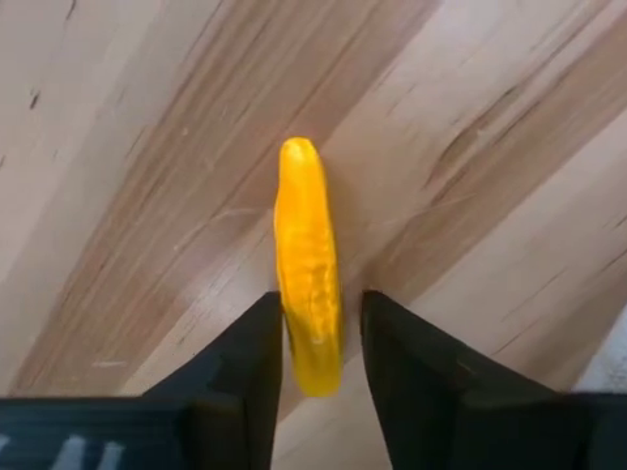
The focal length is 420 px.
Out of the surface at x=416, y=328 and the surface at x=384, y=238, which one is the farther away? The surface at x=384, y=238, by depth.
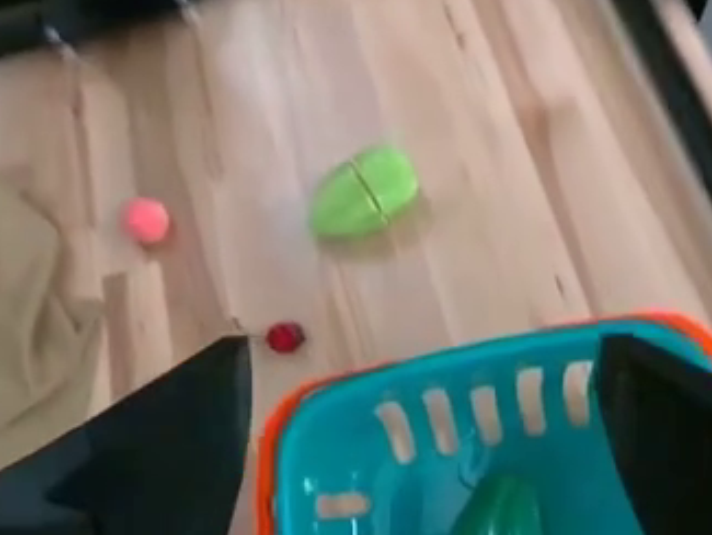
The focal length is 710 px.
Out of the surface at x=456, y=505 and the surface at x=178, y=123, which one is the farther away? The surface at x=178, y=123, by depth.
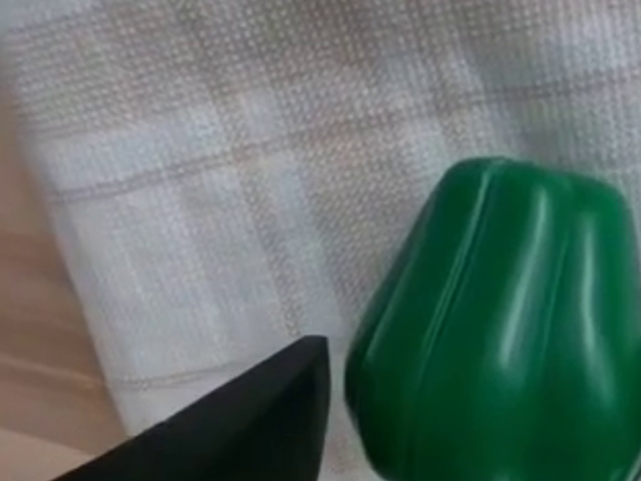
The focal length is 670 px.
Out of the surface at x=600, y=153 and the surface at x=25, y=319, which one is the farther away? The surface at x=25, y=319, by depth.
